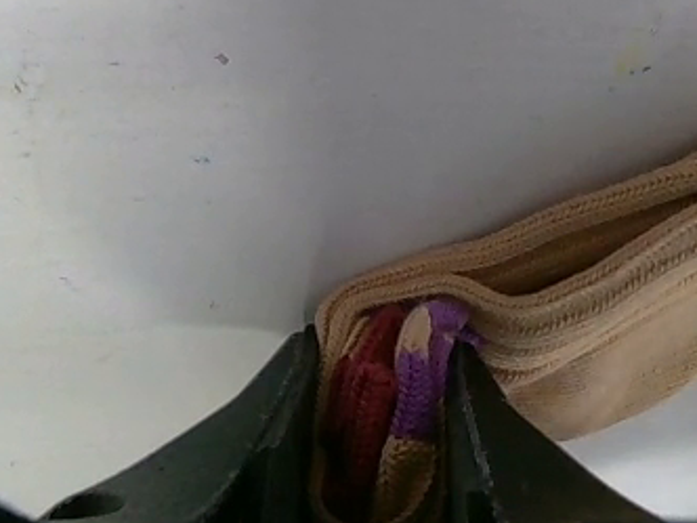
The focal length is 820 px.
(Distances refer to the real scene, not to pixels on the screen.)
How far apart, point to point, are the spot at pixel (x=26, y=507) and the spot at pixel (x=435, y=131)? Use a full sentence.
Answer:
The vector from the spot at pixel (x=26, y=507) to the spot at pixel (x=435, y=131) has a length of 12.3 centimetres.
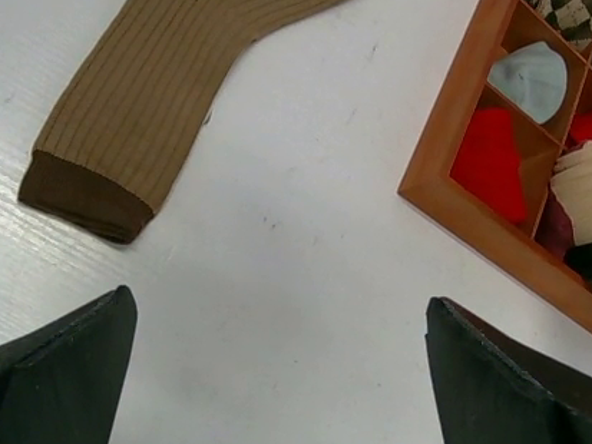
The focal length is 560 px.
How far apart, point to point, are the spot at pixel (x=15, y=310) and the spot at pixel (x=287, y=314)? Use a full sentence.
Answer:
The vector from the spot at pixel (x=15, y=310) to the spot at pixel (x=287, y=314) has a length of 15.8 centimetres.
